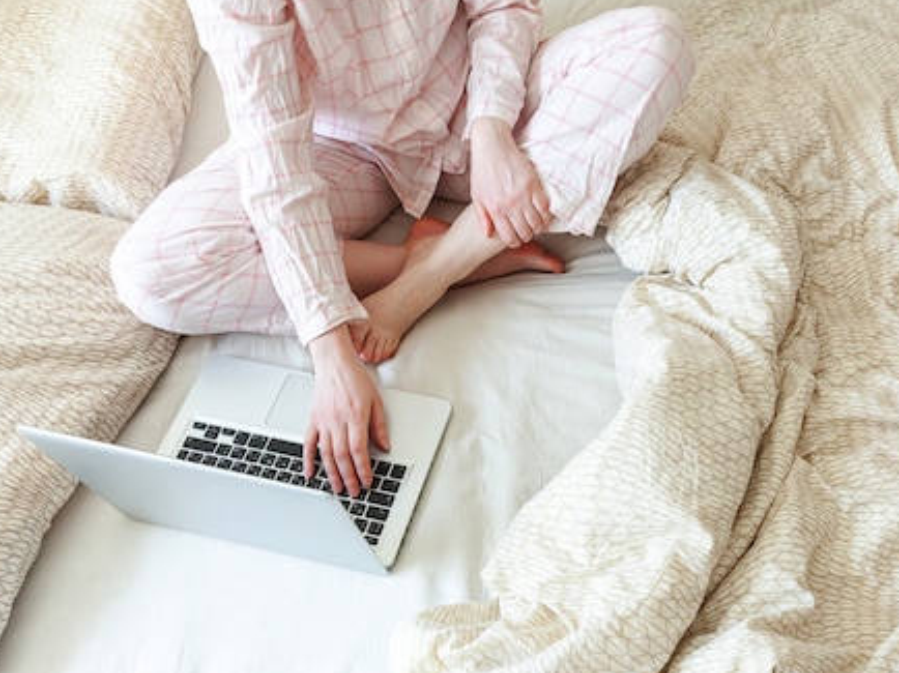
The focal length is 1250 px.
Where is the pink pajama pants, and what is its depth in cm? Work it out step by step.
Pixel: (552, 129)
Opposite edges: (121, 290), (692, 63)
Apparent size = √((692 - 121)² + (290 - 63)²) = 614 px
Real size ≈ 72.3 cm
Distance from the camera = focal length × real size / apparent size = 1250 × 72.3 / 614 = 147.2 cm
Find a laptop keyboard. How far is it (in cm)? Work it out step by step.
Pixel: (291, 469)
Opposite edges: (185, 435), (394, 502)
Apparent size = √((394 - 185)² + (502 - 435)²) = 219 px
Real size ≈ 24.5 cm
Distance from the camera = focal length × real size / apparent size = 1250 × 24.5 / 219 = 139.8 cm
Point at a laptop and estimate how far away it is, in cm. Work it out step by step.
Pixel: (264, 471)
Opposite edges: (19, 429), (425, 479)
Apparent size = √((425 - 19)² + (479 - 429)²) = 409 px
Real size ≈ 44.2 cm
Distance from the camera = focal length × real size / apparent size = 1250 × 44.2 / 409 = 135.1 cm
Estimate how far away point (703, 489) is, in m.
1.26
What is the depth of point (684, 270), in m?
1.49
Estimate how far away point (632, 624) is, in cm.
118.2
